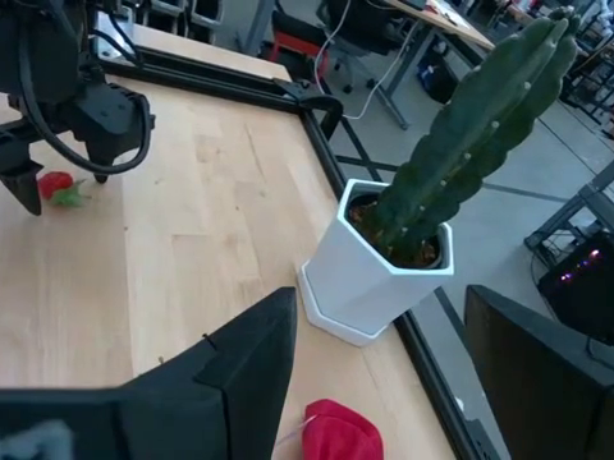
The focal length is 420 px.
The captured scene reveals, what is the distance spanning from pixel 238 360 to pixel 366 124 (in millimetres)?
3086

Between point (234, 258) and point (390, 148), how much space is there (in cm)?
256.5

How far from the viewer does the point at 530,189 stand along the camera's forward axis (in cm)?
341.2

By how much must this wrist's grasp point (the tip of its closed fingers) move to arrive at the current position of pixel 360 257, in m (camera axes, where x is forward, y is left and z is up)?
(0.276, -0.031, -0.006)

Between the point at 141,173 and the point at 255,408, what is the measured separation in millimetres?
497

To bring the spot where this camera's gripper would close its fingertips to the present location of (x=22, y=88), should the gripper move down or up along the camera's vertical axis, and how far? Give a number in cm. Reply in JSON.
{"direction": "up", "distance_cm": 11.9}

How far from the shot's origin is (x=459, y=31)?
9.193 feet

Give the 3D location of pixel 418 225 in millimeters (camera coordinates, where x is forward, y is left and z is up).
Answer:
(386, -107, 4)

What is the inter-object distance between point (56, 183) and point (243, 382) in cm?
43.6

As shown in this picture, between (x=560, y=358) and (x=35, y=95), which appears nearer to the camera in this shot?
(x=560, y=358)

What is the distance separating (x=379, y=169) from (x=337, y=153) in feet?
0.99

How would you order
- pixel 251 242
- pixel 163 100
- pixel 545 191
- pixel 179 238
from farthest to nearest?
1. pixel 545 191
2. pixel 163 100
3. pixel 251 242
4. pixel 179 238

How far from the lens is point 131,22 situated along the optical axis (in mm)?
708

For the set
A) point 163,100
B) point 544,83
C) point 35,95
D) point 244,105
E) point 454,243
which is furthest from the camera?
point 454,243

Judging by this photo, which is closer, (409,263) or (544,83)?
(544,83)

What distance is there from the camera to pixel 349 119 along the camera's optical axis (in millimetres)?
2950

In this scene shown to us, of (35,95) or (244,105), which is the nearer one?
(35,95)

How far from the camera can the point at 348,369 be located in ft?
1.45

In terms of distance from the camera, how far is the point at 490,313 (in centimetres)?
8.6

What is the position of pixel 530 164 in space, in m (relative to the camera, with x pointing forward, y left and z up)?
(3.870, -2.178, 0.643)

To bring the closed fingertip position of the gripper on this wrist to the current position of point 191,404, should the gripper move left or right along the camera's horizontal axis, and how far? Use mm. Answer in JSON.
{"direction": "left", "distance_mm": 33}

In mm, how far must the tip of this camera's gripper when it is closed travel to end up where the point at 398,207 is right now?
294

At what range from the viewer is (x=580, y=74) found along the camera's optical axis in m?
4.64

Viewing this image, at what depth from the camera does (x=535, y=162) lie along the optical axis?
3.95 m

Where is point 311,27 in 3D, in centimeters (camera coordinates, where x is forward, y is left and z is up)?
(292.6, -3.6, 143.0)

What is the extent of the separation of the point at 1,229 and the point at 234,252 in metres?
0.22

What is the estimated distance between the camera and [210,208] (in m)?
0.53
